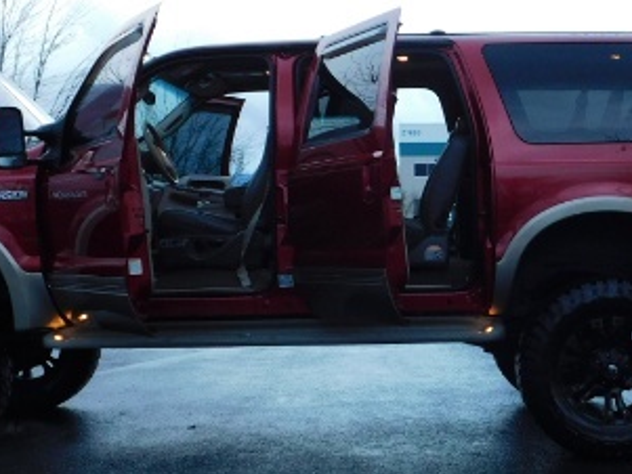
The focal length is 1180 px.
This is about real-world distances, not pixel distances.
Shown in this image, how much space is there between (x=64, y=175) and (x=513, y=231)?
2.29 meters

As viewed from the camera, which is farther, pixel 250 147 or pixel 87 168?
pixel 250 147

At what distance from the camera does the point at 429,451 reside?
246 inches

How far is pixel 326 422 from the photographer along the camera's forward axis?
7.09 metres

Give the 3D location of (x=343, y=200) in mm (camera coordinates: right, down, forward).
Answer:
(128, -172, 5514)

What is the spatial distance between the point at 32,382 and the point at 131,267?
6.91 ft

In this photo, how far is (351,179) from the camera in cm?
544

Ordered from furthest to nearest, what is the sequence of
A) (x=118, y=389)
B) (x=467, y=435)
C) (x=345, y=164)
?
(x=118, y=389)
(x=467, y=435)
(x=345, y=164)

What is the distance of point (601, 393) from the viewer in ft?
19.0

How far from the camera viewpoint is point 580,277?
6062 mm

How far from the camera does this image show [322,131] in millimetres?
5793

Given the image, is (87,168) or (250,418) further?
(250,418)

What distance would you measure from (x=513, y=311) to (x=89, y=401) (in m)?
3.31

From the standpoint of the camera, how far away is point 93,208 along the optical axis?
19.4 feet

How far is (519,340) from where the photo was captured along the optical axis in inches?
236

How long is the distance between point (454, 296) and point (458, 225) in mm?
572

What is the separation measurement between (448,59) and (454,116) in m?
0.76

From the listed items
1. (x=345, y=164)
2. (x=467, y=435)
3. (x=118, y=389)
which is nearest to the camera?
(x=345, y=164)

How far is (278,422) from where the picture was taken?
7.14 m

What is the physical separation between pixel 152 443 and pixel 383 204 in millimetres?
2163

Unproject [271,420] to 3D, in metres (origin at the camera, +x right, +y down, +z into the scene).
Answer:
(-0.26, 1.11, 7.22)

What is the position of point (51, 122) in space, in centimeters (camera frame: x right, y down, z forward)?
(-146, -63, 658)

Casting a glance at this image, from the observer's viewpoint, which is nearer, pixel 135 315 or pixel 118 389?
pixel 135 315
